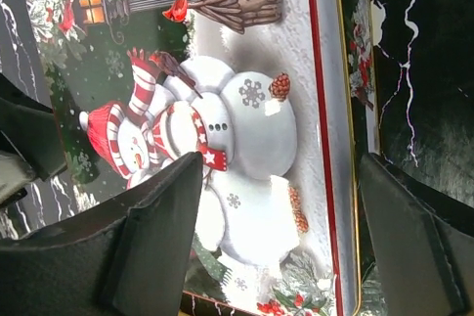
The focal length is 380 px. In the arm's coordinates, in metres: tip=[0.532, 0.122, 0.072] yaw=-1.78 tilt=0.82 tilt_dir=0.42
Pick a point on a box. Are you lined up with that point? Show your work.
Box: at (218, 42)
Going straight down, the gripper lands at: (279, 160)
Offset right in the picture ~ -0.022 m
Offset up in the picture ~ 0.045 m
Picture right, in the arm's axes = (cos(yaw), sin(yaw)) = (cos(-1.78), sin(-1.78)) = (-0.208, -0.978)
Picture up, in the arm's axes = (-sin(yaw), cos(yaw)) = (0.978, -0.208)
Move = offset right * picture right + offset up * picture up = -0.022 * (-0.208, -0.978) + 0.045 * (0.978, -0.208) = (0.049, 0.012) m
New position = tip + move = (0.532, 0.122) + (0.049, 0.012) = (0.581, 0.134) m
Length of the move = sqrt(0.049**2 + 0.012**2) = 0.050 m
Lined up (within 0.02 m)? 0.050 >= 0.02, so no
